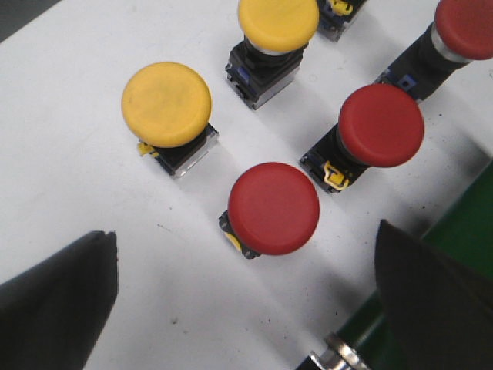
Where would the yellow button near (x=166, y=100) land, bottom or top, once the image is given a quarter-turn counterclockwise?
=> bottom
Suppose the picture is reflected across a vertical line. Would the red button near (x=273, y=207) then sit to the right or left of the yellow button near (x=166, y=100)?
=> left
